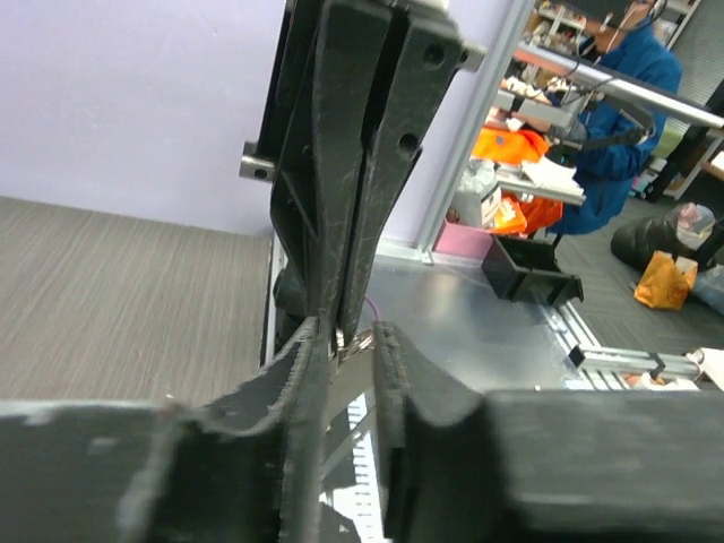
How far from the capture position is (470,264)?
90.3 cm

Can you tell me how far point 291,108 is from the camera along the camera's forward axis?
18.2cm

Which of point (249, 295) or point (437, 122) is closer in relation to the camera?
point (249, 295)

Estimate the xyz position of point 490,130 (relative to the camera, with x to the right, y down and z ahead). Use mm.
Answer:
(434, -489, 1510)

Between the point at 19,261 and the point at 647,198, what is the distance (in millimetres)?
4911

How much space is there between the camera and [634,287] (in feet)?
9.59

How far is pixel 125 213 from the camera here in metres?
0.77

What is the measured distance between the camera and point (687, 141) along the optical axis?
12.822 feet

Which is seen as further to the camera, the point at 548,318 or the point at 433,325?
the point at 548,318

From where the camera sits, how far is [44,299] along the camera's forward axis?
56.1 centimetres

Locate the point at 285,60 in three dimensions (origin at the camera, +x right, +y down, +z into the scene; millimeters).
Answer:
(-29, -81, 168)

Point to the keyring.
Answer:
(355, 343)

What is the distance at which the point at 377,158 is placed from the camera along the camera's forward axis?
6.40 inches

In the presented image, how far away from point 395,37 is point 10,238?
70.3 cm

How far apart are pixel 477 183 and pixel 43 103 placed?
72.2 centimetres

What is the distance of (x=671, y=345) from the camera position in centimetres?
245.3

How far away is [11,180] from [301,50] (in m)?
0.78
